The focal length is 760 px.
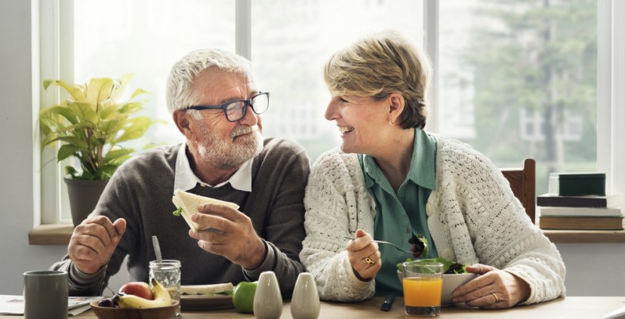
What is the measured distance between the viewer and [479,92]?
11.1 feet

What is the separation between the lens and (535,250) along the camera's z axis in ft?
6.73

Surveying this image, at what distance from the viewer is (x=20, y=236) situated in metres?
3.08

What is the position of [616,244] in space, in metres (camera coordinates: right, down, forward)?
(1.28, 0.36, 3.18)

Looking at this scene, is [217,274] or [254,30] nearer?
[217,274]

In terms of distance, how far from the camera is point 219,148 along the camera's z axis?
7.53 ft

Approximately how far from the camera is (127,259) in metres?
2.38

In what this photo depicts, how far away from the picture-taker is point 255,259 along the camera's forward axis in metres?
1.97

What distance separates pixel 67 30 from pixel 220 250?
69.1 inches

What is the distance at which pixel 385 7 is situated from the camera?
329 cm

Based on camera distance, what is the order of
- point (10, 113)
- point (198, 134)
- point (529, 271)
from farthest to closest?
point (10, 113), point (198, 134), point (529, 271)

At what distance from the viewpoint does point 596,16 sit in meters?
3.39

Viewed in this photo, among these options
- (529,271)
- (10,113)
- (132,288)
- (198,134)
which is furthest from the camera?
(10,113)

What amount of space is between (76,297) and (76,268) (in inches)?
3.6

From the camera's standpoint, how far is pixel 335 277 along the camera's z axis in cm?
193

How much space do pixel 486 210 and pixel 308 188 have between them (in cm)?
52

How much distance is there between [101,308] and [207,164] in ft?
2.73

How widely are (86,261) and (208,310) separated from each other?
0.38 meters

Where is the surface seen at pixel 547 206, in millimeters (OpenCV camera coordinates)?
(987, 197, 3172)

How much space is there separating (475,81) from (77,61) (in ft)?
5.75

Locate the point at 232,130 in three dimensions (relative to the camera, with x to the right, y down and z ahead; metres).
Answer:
(-0.24, -0.09, 2.29)

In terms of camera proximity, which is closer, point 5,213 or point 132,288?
point 132,288

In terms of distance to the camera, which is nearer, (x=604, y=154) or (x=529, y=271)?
(x=529, y=271)
